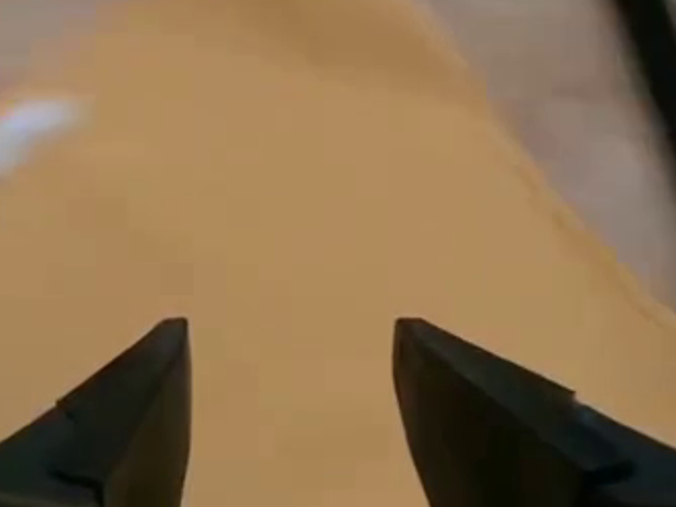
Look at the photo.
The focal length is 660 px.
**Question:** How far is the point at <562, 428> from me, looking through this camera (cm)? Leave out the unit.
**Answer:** 7.3

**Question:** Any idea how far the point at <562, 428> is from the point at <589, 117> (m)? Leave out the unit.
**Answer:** 0.496

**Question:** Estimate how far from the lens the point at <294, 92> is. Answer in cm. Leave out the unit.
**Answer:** 33.3

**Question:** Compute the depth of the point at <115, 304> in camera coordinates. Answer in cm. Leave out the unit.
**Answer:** 24.5

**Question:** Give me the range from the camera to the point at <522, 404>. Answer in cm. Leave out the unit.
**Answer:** 7.8

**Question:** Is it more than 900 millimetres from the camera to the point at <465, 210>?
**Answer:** Nope.

